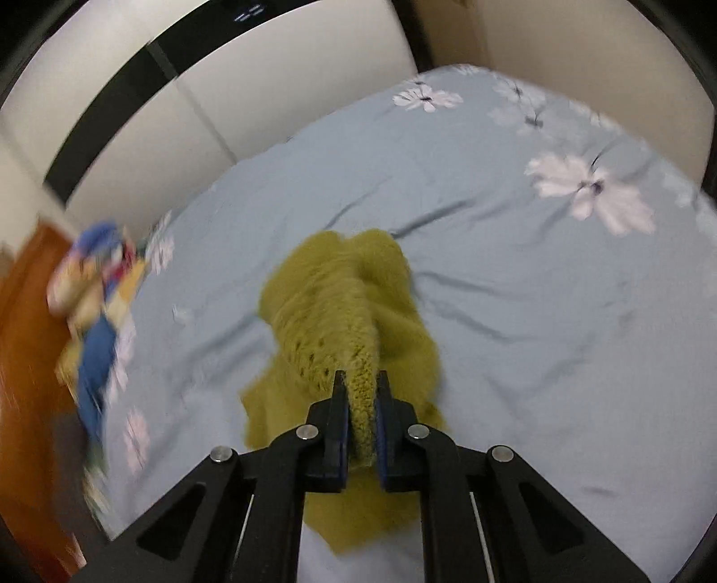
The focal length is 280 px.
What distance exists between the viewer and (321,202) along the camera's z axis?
19.51 inches

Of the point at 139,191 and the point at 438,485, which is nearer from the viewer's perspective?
the point at 438,485

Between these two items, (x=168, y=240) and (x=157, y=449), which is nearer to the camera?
(x=157, y=449)

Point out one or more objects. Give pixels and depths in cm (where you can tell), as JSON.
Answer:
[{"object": "sheet", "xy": [516, 269], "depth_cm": 27.4}, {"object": "sweater", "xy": [341, 314]}]

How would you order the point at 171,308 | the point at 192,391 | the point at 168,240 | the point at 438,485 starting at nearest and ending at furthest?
1. the point at 438,485
2. the point at 192,391
3. the point at 171,308
4. the point at 168,240

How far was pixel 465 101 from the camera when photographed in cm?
55.5

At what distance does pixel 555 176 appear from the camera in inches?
12.55

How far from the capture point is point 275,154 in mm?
771

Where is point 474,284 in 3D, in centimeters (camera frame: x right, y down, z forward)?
(13.0, -2.4, 28.6)

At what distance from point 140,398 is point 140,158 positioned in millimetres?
1216

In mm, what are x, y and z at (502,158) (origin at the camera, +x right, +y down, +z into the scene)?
(252, -255, 382)

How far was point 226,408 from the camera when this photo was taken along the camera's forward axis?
328 mm

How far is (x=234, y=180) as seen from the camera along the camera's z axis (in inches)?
30.75

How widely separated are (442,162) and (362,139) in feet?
0.866

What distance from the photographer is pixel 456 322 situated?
272 mm

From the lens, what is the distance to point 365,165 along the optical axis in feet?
1.687

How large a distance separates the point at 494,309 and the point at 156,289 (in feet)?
2.543

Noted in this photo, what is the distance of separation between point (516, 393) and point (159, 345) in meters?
0.616
